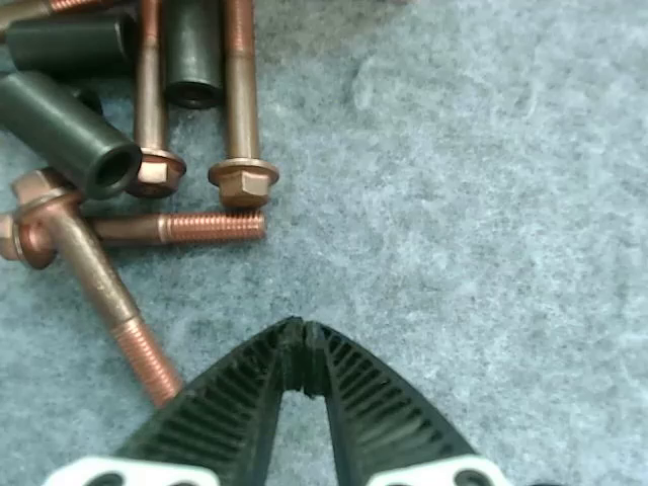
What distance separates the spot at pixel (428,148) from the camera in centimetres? 14.5 centimetres
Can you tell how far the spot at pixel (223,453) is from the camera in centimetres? 8.0 centimetres
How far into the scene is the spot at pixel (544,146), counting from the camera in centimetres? 14.5 centimetres
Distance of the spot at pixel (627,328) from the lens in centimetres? 13.7 centimetres
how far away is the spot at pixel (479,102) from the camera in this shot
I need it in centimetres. 14.7 centimetres
